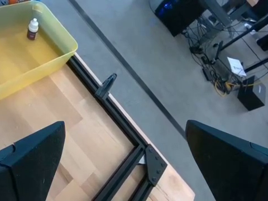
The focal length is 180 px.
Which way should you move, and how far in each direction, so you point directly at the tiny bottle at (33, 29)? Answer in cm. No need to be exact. left: 17 centimeters, up: 6 centimeters
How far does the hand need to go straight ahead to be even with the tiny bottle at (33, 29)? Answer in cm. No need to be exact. around 28 centimeters
